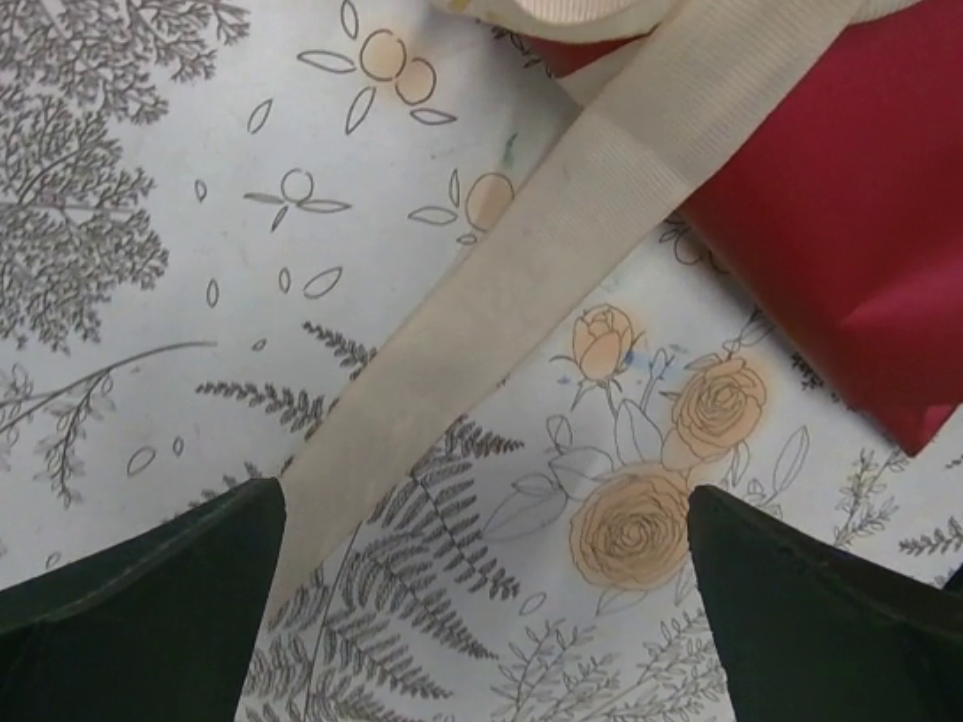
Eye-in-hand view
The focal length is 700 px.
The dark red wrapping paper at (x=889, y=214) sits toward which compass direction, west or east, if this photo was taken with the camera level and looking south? west
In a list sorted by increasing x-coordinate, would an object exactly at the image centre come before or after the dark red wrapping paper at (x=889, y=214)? before
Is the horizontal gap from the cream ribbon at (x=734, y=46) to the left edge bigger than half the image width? yes
